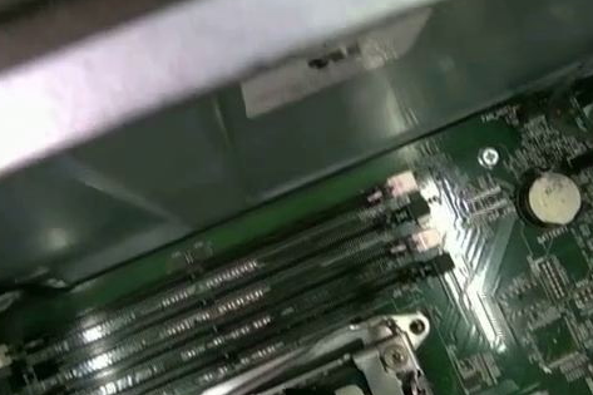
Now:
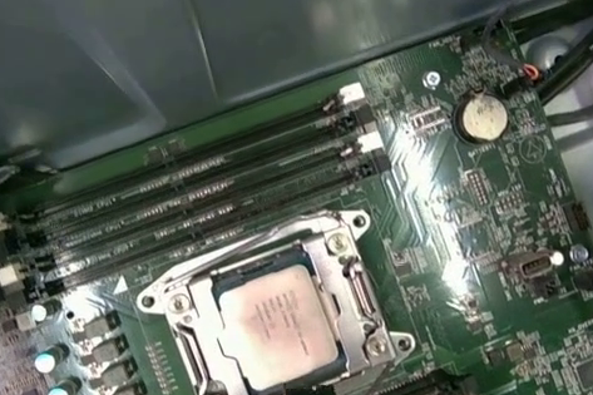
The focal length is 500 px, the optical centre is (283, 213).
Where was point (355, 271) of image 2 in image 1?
[418, 388]
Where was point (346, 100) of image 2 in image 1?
[396, 192]
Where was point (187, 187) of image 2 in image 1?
[217, 299]
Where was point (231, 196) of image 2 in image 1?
[268, 307]
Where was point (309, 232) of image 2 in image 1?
[360, 344]
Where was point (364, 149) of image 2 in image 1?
[420, 247]
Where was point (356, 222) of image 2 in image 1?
[414, 328]
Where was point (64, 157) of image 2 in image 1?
[76, 269]
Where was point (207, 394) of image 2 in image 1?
out of view
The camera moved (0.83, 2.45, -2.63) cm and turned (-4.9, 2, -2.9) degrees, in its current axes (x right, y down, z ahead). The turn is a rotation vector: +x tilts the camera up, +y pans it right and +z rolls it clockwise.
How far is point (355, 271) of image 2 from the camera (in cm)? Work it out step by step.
Match in image 1: (418, 388)
Lens distortion: small
Without the rotation = (418, 388) rotated by (4.9, -2, 2.9) degrees = (389, 346)
Parallax in y = 346 − 271 = 75 px
Pixels from centre = 346 − 213 = 133 px
Depth = (focal length × move down − pixels from centre × move ahead) ÷ parallax = (500 × 2.45 − 133 × (-2.63)) ÷ 75 = (1225 − (-349.79)) ÷ 75 = 1574.79 ÷ 75 = 21.0 cm
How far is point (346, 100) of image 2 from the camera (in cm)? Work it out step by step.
Match in image 1: (396, 192)
Lens distortion: small
Without the rotation = (396, 192) rotated by (4.9, -2, 2.9) degrees = (380, 155)
Parallax in y = 155 − 100 = 55 px
Pixels from centre = 155 − 213 = -58 px
Depth = (focal length × move down − pixels from centre × move ahead) ÷ parallax = (500 × 2.45 − (-58) × (-2.63)) ÷ 55 = (1225 − 152.54) ÷ 55 = 1072.46 ÷ 55 = 19.5 cm
